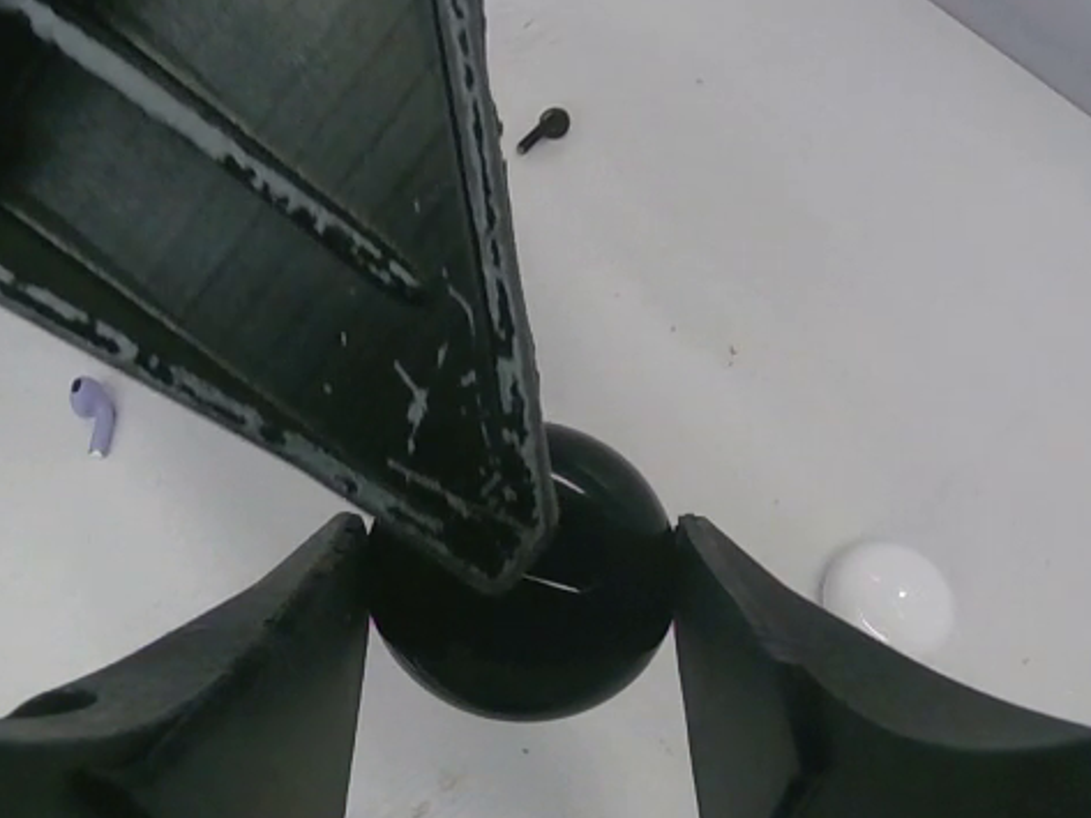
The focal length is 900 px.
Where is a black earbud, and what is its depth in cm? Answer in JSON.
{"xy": [543, 127], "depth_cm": 44.8}
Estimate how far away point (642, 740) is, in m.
0.316
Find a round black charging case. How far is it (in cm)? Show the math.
Position in the image: (527, 620)
Endpoints: (402, 663), (666, 512)
Size in the image = √((666 - 402)² + (663 - 512)²) = 304 px
Actual size ≈ 4.7 cm
Depth = focal length × actual size / size in the image = 900 × 4.7 / 304 = 13.9 cm
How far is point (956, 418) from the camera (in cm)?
39.6
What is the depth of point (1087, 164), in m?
0.486
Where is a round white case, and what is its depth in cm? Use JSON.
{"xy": [884, 593], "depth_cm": 33.3}
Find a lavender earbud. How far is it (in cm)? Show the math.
Position in the image: (95, 415)
Endpoints: (81, 375), (111, 448)
Size in the image = √((111 - 81)² + (448 - 375)²) = 79 px
Actual size ≈ 3.1 cm
Depth = focal length × actual size / size in the image = 900 × 3.1 / 79 = 35.3 cm
